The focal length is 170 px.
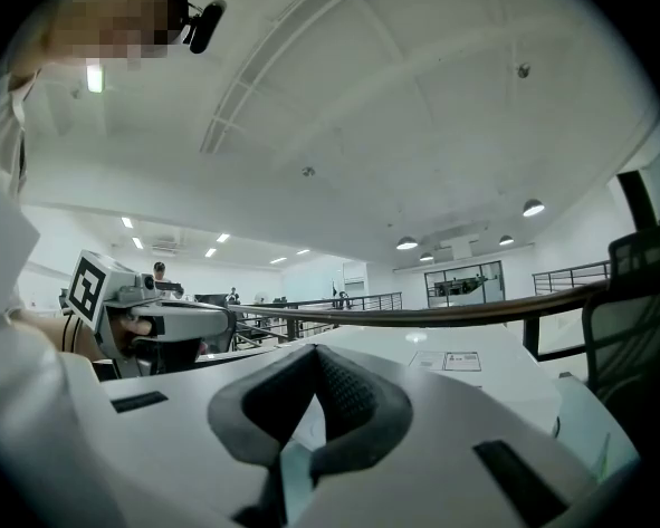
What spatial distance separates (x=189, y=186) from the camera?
5.968 feet

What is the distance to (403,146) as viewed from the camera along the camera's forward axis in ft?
8.102

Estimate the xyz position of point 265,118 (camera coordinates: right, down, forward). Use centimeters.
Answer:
(-87.0, -199.1, 177.7)

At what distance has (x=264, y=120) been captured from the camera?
1793 millimetres

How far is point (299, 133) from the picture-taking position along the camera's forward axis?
2.116 meters

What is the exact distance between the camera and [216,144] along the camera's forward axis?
187.3 centimetres

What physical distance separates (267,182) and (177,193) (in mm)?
1504

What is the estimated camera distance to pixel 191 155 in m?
1.794

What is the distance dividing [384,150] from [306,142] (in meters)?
1.359

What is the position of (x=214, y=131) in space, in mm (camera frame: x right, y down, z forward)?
(-1593, -1860, 1682)

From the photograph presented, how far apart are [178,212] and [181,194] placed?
0.875 ft

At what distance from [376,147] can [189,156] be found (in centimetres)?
301.4

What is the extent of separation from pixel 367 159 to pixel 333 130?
898 mm

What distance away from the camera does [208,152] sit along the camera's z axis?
1963 mm

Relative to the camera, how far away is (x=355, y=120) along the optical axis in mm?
1975

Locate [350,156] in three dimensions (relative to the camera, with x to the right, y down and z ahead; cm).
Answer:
(37.0, -189.6, 267.9)

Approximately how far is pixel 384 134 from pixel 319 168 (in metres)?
1.276

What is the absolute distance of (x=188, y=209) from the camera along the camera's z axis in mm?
1833
